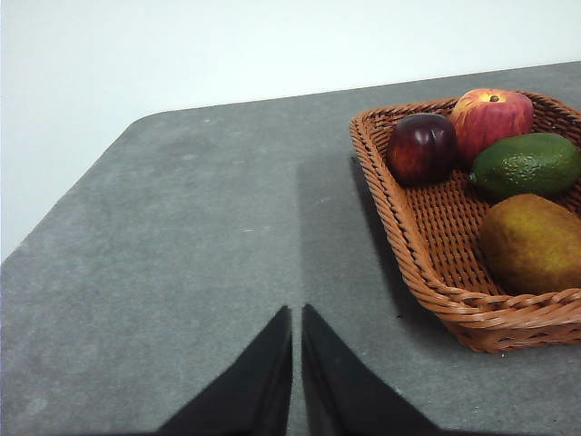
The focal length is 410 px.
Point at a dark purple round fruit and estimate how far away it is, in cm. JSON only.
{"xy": [422, 147], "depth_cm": 35.4}
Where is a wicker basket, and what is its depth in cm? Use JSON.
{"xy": [430, 222], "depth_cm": 33.8}
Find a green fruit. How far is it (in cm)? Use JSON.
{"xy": [539, 163], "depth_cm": 31.2}
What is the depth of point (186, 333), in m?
0.281
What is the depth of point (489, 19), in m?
0.662
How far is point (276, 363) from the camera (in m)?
0.089
